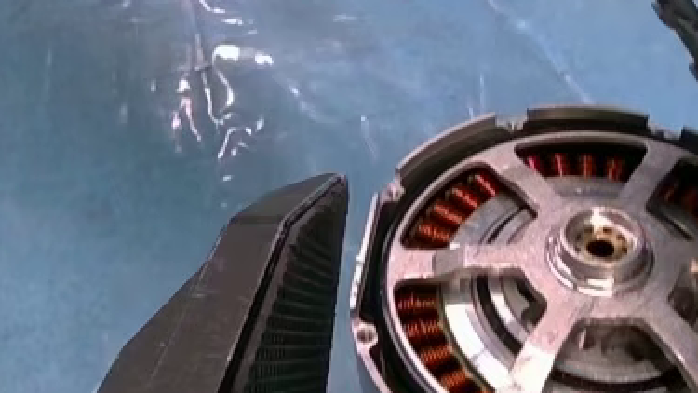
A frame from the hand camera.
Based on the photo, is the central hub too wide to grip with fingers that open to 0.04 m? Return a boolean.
False
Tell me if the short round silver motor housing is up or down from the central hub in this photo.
Down
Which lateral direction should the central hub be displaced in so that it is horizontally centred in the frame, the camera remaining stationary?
Left
